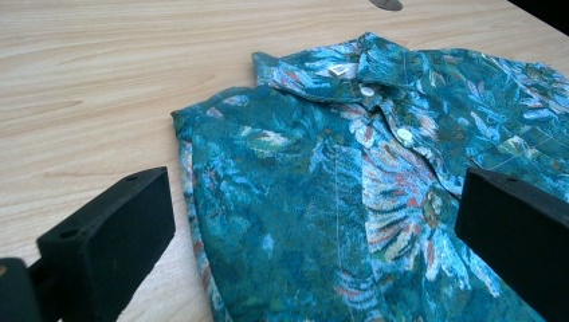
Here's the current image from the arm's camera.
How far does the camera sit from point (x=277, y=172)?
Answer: 181 mm
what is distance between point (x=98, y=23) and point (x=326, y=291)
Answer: 293 mm
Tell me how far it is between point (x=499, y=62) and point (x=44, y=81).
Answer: 444 mm
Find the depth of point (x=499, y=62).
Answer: 334 mm
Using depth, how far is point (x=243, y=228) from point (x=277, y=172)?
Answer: 43 mm
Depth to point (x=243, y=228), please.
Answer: 153 mm
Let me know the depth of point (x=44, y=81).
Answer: 210 mm
